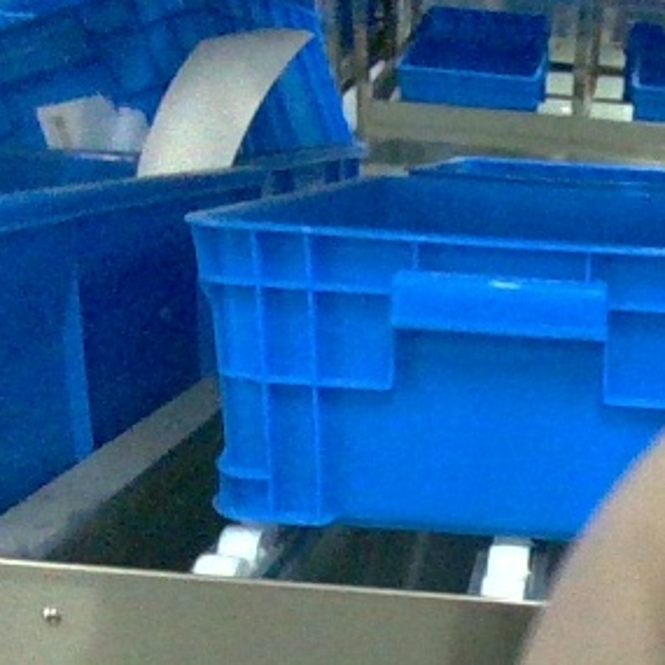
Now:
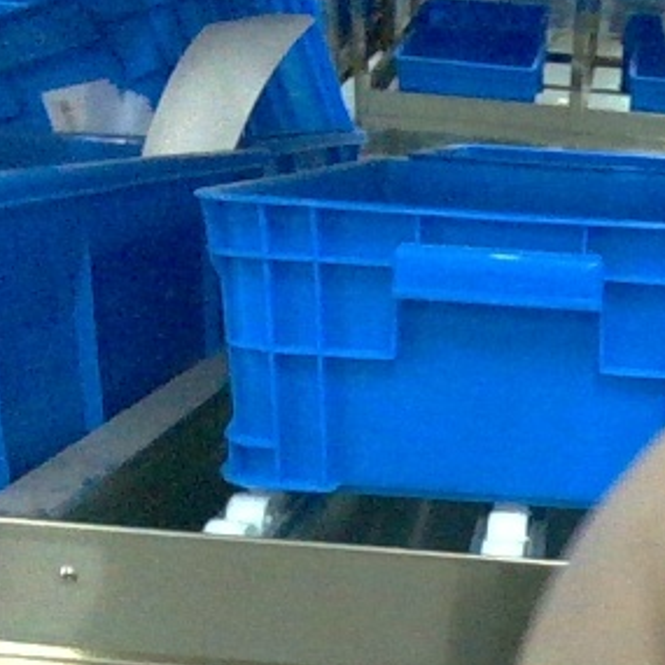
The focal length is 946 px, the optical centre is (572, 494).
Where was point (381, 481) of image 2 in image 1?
[378, 514]
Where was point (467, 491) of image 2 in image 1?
[467, 524]
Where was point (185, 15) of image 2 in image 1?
[181, 29]
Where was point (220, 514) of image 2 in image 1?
[211, 548]
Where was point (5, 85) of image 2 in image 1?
[0, 100]
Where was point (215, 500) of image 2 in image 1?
[207, 533]
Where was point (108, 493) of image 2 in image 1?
[94, 527]
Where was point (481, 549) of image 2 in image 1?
[481, 586]
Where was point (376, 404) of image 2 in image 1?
[373, 435]
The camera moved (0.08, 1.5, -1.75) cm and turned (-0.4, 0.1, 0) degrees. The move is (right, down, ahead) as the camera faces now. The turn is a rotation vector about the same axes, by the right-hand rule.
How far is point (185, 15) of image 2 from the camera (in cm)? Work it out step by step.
In image 1: (181, 29)
Lens distortion: too large to triangulate
Depth ≈ 91.5 cm
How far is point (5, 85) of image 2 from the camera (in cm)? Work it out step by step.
In image 1: (0, 100)
Lens distortion: too large to triangulate
Depth ≈ 90.3 cm
